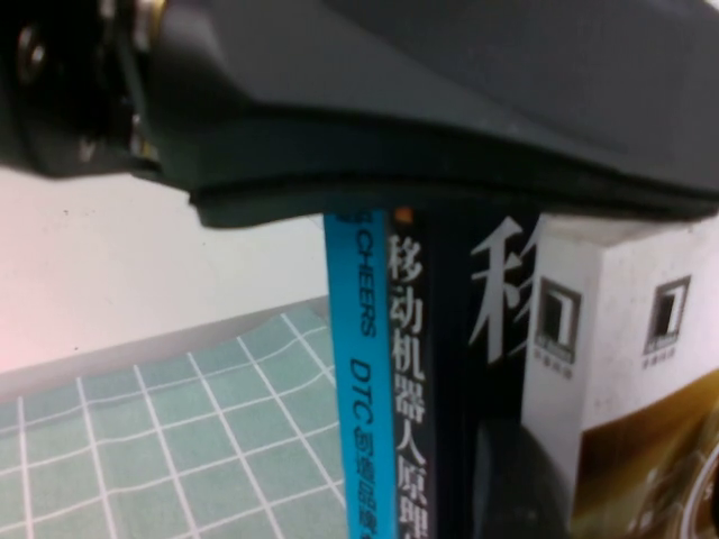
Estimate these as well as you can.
The distance from the point at (x=533, y=490) to the book seen at (x=629, y=372) is 2.2 centimeters.
Of the point at (x=606, y=265) and the point at (x=91, y=329), the one with the larger depth is the point at (x=91, y=329).
Between the book seen at (x=629, y=372) and the point at (x=28, y=293), the object deeper in the scene is the point at (x=28, y=293).
